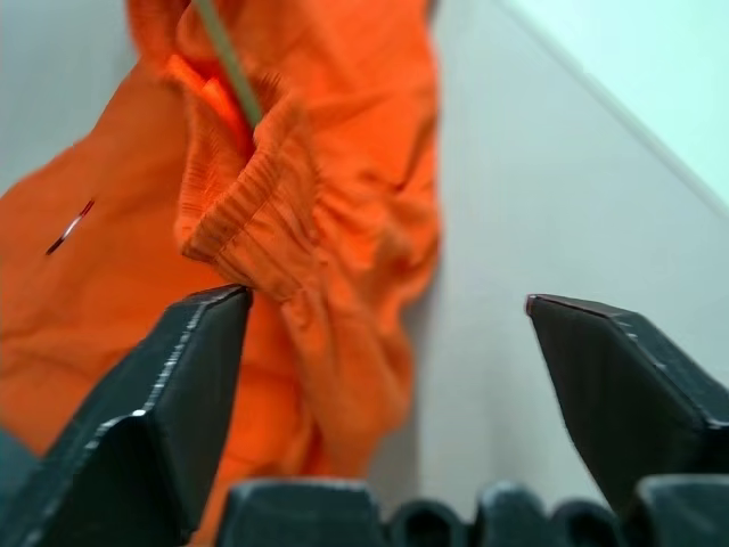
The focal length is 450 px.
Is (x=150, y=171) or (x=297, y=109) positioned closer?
(x=297, y=109)

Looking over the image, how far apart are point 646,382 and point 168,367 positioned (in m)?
0.07

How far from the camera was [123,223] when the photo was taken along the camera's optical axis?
0.672 feet

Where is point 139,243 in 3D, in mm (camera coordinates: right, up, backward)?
(-99, 13, -202)

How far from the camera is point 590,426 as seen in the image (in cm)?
7.9

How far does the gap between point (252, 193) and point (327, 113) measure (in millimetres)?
100

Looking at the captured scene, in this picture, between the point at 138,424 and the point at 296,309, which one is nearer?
the point at 138,424

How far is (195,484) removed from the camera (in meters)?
0.07

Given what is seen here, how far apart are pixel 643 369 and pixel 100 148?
0.797 feet

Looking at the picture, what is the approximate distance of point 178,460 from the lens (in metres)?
0.06

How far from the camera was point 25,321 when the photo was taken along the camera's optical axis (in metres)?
0.20

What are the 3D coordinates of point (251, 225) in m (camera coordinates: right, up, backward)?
(-0.025, 0.011, -0.103)

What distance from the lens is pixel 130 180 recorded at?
0.681ft

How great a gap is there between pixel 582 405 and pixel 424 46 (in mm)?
199

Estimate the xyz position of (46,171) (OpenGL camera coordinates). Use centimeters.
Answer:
(-15.9, 5.2, -22.5)

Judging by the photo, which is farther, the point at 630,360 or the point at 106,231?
the point at 106,231

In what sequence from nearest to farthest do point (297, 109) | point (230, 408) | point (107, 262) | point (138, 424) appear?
1. point (138, 424)
2. point (230, 408)
3. point (297, 109)
4. point (107, 262)

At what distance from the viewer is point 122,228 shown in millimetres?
204

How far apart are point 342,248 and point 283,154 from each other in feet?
0.11

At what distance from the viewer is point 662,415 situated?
0.06 m

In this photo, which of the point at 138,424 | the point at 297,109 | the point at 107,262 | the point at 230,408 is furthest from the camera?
the point at 107,262

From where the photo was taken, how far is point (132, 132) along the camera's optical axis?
21.7 cm

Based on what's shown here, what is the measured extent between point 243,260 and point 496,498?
70mm
